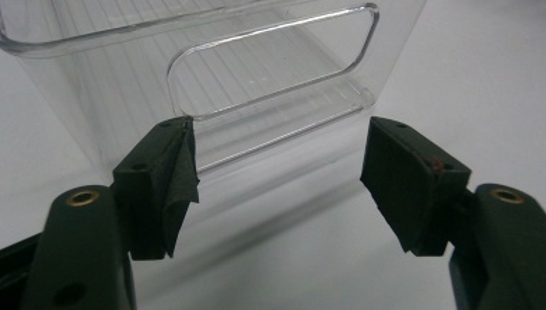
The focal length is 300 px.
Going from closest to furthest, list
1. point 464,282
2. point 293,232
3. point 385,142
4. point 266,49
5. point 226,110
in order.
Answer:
point 464,282
point 385,142
point 293,232
point 226,110
point 266,49

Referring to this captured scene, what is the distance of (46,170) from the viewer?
13.9 cm

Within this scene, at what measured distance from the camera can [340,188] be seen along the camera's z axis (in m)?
0.150

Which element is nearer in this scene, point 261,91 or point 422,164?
point 422,164

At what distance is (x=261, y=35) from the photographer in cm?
21.7

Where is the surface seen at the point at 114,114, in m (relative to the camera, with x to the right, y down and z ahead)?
(-0.050, -0.013, 0.095)

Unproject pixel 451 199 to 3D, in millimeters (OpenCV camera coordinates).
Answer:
(45, 11, 76)

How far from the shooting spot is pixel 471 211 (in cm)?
7.3

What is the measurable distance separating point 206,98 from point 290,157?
0.199 feet

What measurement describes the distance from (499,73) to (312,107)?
0.146 m

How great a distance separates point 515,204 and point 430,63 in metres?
0.176

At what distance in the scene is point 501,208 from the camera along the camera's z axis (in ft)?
0.223

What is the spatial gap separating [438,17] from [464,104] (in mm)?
106

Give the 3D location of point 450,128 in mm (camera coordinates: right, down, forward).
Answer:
(105, -16, 182)

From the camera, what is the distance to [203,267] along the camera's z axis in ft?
0.398

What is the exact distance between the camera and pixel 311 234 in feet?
0.440

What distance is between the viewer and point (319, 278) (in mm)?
123

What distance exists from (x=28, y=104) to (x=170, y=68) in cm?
12.6

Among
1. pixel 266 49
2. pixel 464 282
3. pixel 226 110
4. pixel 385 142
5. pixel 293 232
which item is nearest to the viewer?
pixel 464 282

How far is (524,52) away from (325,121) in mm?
187

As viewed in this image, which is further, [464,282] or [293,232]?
[293,232]

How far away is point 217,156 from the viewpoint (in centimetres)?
15.3

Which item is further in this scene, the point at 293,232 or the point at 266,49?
the point at 266,49
